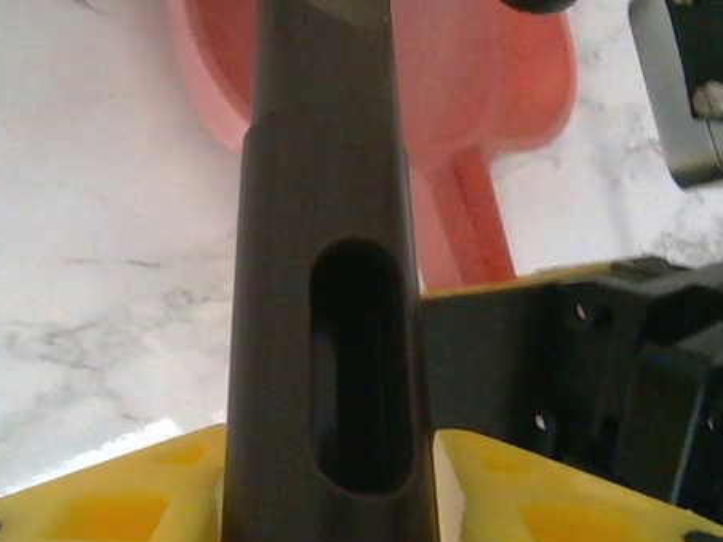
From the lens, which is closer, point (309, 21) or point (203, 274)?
point (309, 21)

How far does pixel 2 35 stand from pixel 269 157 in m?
0.108

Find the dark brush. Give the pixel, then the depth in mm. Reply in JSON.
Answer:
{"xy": [323, 285], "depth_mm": 81}

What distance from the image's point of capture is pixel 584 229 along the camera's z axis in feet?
0.987

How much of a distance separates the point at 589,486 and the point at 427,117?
6.44 inches

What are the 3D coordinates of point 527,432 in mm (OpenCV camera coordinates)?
(33, 32, 127)

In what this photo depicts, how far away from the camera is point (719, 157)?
0.378 feet

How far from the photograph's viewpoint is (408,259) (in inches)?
3.21

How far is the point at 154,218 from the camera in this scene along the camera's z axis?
0.176 m

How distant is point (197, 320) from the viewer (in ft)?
0.620

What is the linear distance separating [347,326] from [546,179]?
0.706ft

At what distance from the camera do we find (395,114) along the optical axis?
88mm

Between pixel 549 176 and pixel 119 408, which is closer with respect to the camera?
pixel 119 408

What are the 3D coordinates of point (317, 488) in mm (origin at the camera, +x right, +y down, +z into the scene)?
(-5, 23, 67)

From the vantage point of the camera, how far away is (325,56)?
87 mm

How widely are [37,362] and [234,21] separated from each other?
0.357 ft

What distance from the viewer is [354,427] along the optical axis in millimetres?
82

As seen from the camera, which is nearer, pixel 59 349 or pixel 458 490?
pixel 458 490
